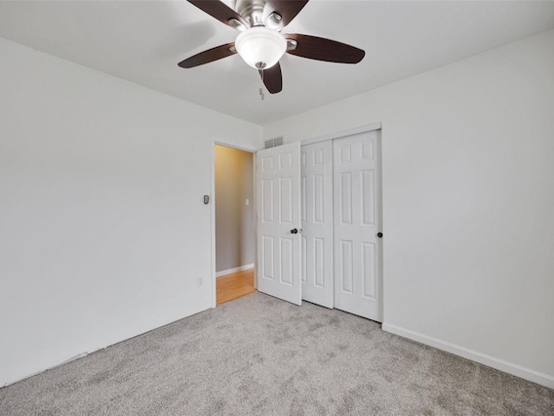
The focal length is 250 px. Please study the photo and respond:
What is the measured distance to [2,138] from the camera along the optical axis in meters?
1.65

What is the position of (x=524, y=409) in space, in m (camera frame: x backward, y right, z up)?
(-1.59, 1.49, -1.22)

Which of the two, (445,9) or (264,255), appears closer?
(445,9)

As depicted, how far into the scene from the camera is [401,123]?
242cm

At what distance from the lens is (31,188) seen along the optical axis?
1765 millimetres

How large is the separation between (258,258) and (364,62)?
259cm

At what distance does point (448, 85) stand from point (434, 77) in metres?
0.14

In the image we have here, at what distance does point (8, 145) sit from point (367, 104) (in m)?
3.05

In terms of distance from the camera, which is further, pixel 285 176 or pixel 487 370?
pixel 285 176

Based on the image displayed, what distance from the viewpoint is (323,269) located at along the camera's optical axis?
10.1 ft

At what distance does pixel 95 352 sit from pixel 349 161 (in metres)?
3.05

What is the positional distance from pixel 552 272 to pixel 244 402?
223 centimetres

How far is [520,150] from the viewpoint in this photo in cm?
189

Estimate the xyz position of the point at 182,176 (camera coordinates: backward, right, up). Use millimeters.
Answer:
(-2704, -1048, 350)

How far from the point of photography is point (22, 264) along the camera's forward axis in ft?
5.66

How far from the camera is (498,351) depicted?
1974 mm

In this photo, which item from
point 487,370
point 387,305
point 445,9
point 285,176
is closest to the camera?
point 445,9

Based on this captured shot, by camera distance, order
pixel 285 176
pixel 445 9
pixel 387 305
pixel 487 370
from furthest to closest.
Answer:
pixel 285 176, pixel 387 305, pixel 487 370, pixel 445 9

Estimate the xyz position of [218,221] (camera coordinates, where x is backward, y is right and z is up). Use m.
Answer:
(-4.35, -1.04, -0.23)

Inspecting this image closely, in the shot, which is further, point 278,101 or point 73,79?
point 278,101

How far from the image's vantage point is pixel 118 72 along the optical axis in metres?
2.14

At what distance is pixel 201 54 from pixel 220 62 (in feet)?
1.91

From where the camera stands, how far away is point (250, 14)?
1359 millimetres
